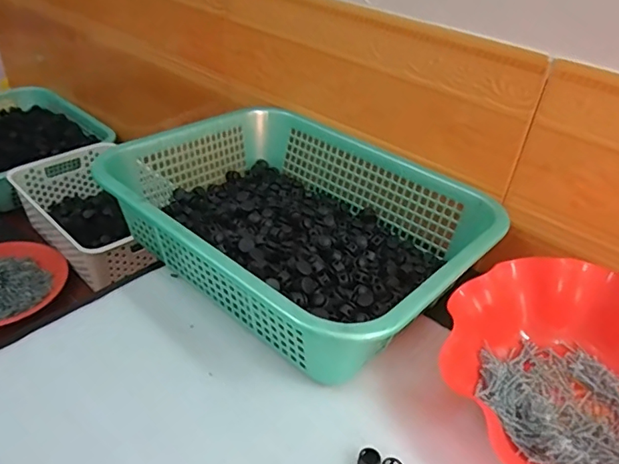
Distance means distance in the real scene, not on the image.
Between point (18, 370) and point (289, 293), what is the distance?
0.25 meters

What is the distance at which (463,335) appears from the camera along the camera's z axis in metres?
0.48

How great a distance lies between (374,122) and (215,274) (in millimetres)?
307

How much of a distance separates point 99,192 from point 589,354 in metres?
0.91

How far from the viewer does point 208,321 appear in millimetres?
508

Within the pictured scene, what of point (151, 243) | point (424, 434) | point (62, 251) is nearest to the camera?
point (424, 434)

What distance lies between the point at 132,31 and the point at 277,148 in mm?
806

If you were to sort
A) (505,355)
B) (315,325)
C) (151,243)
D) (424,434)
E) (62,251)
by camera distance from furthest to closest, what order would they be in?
(62,251) > (151,243) > (505,355) > (424,434) > (315,325)

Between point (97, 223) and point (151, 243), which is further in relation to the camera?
point (97, 223)

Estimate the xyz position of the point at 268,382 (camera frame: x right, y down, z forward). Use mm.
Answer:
(-37, 134, 460)

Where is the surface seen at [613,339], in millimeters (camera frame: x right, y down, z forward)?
(281, 99, 482)

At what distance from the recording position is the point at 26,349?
0.47 metres

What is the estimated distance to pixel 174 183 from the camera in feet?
2.15

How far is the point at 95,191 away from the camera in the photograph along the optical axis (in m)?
1.03

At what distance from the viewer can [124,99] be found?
58.48 inches

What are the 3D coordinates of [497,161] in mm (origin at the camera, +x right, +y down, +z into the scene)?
(203, -77, 560)

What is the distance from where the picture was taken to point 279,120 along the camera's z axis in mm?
717

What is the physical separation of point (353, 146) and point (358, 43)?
5.09 inches

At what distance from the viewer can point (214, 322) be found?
0.51m

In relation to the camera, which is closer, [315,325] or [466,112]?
[315,325]

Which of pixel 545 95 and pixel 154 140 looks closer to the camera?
pixel 545 95

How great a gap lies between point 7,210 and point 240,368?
756mm

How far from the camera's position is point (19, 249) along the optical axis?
878mm
